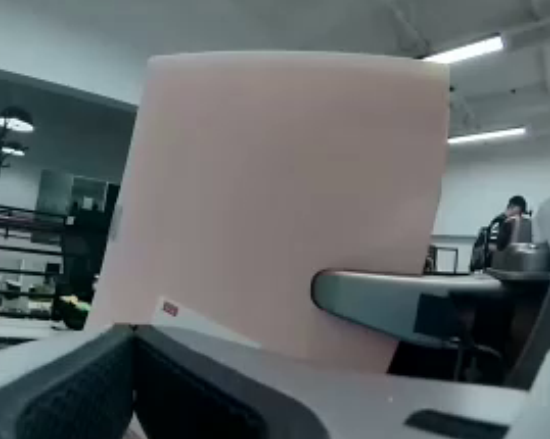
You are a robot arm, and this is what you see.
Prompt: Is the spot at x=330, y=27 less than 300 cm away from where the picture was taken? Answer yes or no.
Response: no

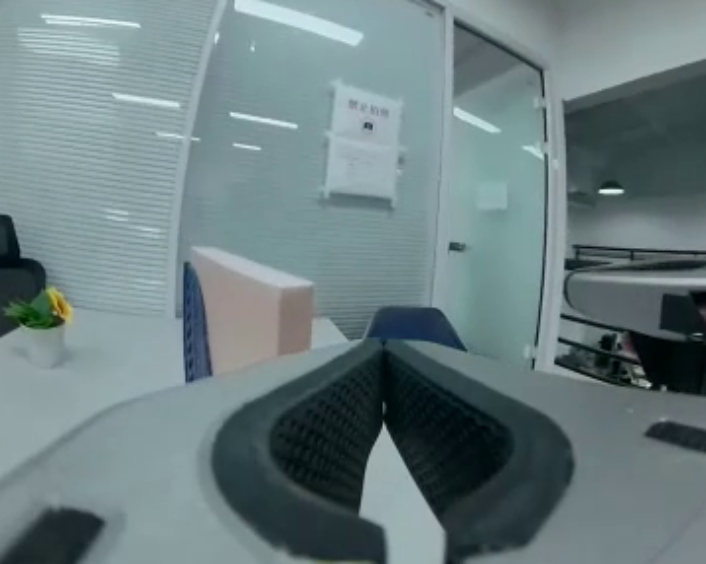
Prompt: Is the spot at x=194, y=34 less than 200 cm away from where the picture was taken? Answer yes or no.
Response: yes

